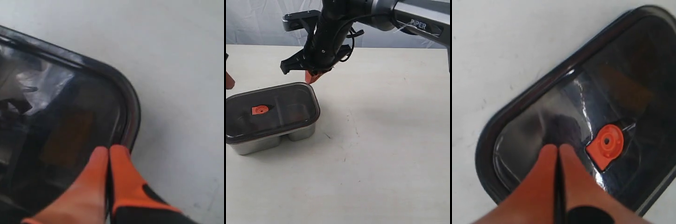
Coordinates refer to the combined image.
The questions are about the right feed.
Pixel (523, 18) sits 22.9 cm from the camera.
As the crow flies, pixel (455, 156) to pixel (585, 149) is 13.5 cm.
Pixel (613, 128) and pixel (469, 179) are 16.6 cm apart.
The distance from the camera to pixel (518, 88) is 23.1 cm.
